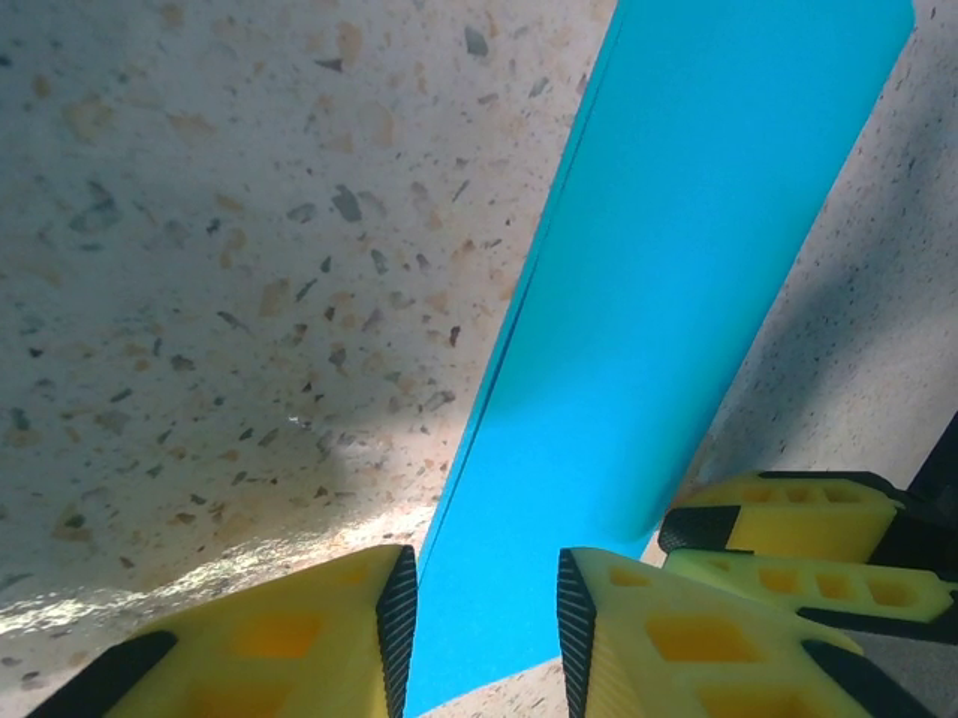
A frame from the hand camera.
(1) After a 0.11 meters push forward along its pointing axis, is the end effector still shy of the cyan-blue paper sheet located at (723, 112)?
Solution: No
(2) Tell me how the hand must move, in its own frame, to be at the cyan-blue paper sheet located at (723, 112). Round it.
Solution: Right: 0.04 meters, up: 0.06 meters, forward: 0.05 meters
